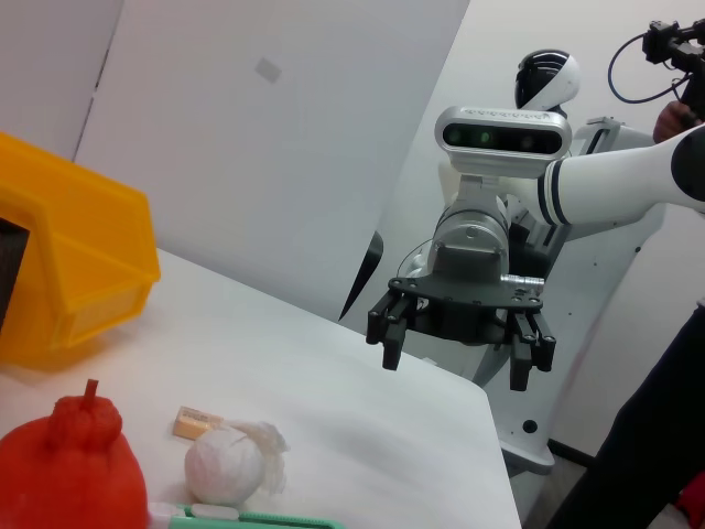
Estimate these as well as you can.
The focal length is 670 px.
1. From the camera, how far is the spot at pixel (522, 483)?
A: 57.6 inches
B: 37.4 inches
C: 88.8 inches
C
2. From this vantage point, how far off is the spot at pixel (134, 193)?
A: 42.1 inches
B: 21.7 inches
B
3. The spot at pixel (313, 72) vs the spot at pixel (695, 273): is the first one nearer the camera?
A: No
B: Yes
B
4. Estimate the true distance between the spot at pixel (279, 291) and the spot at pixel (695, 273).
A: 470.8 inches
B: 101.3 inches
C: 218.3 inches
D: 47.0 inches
B
